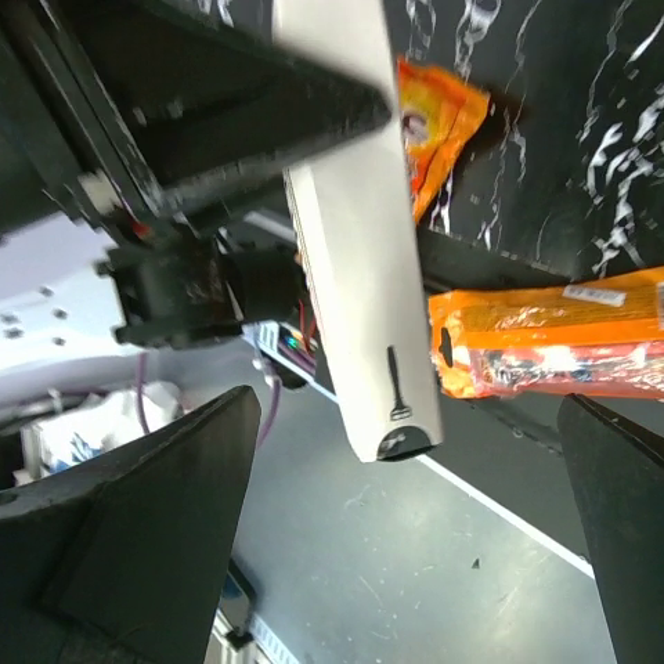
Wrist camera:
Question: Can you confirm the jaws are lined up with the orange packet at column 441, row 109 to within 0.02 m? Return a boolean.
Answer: False

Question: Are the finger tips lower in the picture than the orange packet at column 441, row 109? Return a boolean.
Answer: True.

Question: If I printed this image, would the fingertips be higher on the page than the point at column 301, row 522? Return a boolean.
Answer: True.

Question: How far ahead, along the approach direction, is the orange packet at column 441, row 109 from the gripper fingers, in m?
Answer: About 0.227 m.

